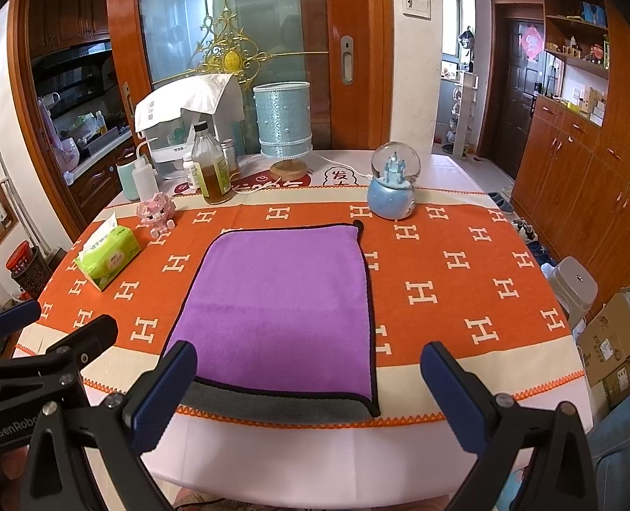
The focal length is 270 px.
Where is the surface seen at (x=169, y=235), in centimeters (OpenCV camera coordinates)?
(-31.6, -4.5, 52.3)

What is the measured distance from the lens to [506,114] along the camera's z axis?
7.100 feet

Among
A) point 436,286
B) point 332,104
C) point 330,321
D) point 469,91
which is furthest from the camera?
point 469,91

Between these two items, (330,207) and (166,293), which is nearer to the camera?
(166,293)

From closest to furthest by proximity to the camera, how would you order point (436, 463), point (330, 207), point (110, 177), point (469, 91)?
1. point (436, 463)
2. point (330, 207)
3. point (110, 177)
4. point (469, 91)

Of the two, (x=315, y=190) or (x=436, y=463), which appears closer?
(x=436, y=463)

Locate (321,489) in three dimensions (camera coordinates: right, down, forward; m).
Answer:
(0.009, 0.245, 0.200)

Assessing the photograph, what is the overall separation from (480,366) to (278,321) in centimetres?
29.1

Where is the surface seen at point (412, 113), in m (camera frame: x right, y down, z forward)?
(0.312, -0.456, 0.731)

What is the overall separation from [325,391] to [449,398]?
0.23 m

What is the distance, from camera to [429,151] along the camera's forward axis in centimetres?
81.7

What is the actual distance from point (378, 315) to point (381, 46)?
0.74 metres

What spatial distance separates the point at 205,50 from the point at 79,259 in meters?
0.71

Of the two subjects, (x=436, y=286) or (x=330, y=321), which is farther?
(x=436, y=286)

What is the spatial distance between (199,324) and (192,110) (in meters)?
0.53

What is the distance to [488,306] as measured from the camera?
358mm

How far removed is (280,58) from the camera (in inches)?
25.78

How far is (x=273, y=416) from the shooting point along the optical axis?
25.6 centimetres

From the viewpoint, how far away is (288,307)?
0.38 metres

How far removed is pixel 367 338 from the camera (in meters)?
0.33

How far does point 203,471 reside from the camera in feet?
0.68

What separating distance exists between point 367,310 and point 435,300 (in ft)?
0.37

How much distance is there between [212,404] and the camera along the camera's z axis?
0.26 metres
